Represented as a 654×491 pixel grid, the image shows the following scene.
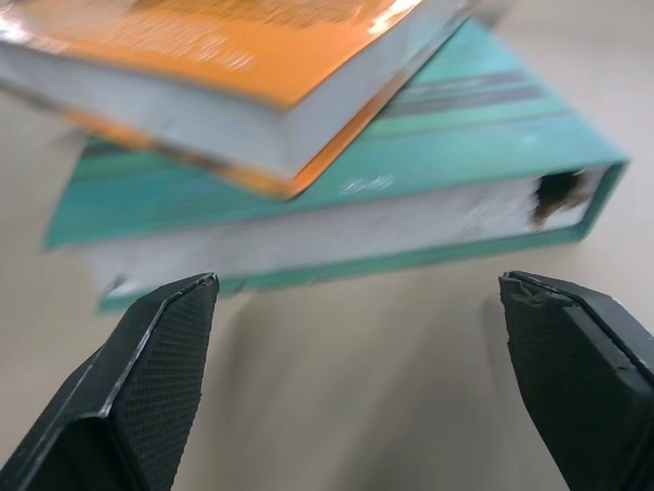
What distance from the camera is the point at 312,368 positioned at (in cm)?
10.9

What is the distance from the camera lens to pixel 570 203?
128mm

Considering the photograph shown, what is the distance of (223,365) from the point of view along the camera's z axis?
0.364 ft

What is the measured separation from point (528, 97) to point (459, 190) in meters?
0.056

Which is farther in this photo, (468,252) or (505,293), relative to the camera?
(468,252)

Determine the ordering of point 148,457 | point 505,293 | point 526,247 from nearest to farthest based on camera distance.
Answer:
point 148,457 → point 505,293 → point 526,247

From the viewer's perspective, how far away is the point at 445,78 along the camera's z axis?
0.164 meters

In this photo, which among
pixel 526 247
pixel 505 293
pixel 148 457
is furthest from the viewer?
pixel 526 247

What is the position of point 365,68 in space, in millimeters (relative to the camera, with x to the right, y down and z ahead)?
(13, -55, 124)

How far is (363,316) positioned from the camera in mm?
120

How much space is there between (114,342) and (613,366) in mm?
78

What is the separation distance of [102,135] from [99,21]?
0.134 ft

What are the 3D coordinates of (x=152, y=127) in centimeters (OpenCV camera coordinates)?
(-5.9, -4.1, 13.9)

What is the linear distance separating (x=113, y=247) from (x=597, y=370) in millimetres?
126

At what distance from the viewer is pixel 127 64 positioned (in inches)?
4.70

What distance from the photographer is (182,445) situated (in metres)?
0.075

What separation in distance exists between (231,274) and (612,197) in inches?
5.21

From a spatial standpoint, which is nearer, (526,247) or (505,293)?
(505,293)

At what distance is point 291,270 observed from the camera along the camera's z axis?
0.134 metres

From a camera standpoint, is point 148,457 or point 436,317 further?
point 436,317

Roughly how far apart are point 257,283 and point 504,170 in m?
0.085

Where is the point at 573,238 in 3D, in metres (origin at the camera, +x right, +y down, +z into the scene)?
(0.080, -0.002, 0.127)

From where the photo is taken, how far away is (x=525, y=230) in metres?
0.134
